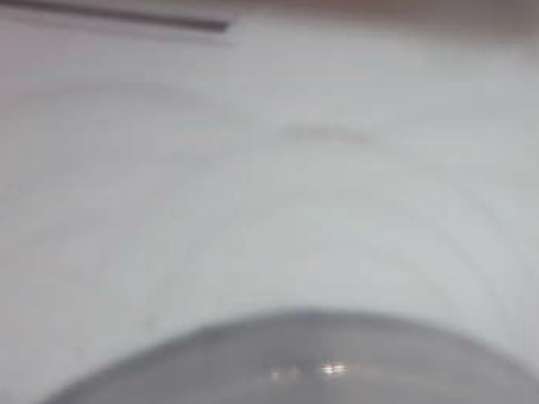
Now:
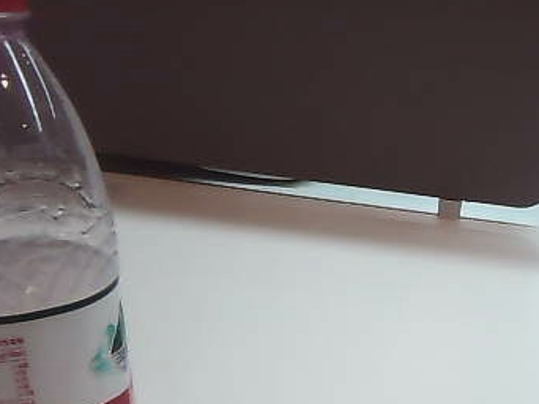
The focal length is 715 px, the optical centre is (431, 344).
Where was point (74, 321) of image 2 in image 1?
out of view
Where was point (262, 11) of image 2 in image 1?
out of view
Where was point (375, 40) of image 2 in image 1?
out of view
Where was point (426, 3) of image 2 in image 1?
out of view
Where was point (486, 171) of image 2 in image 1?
out of view
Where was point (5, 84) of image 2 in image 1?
out of view
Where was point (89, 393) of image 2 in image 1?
out of view
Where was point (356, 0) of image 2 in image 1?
out of view
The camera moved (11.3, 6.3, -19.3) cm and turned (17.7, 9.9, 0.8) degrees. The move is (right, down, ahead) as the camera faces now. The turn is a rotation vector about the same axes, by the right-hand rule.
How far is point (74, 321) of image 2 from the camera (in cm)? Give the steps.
Same point in image 1: out of view, so can't triangulate
Depth by eye ~ 23.0 cm
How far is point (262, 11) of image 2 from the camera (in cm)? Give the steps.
Same point in image 1: out of view, so can't triangulate
Depth by eye ~ 65.5 cm
